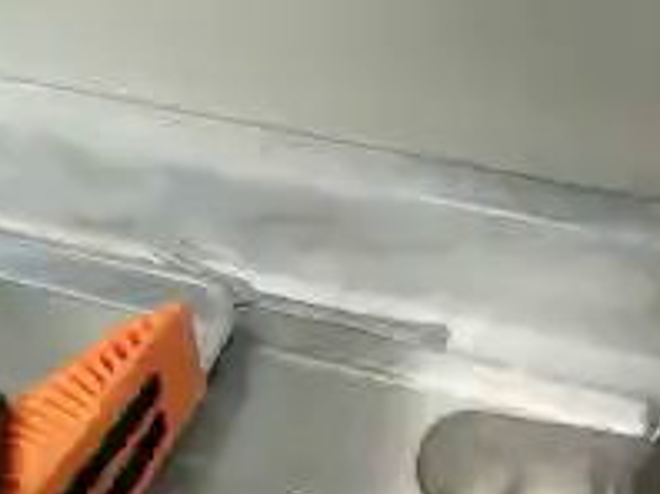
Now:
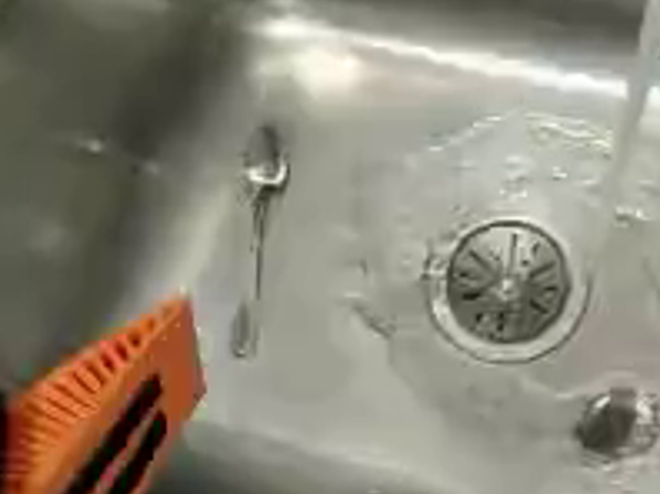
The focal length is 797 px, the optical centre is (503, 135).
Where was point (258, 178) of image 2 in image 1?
out of view
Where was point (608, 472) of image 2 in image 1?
out of view
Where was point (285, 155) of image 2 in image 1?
out of view
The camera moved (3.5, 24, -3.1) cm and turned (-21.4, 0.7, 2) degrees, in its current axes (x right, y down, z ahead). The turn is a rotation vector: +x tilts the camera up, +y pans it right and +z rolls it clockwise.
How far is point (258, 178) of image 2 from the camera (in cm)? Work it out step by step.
Same point in image 1: out of view, so can't triangulate
Estimated depth ~ 56.8 cm
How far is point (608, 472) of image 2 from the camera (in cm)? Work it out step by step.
Same point in image 1: out of view, so can't triangulate
Estimated depth ~ 50.5 cm
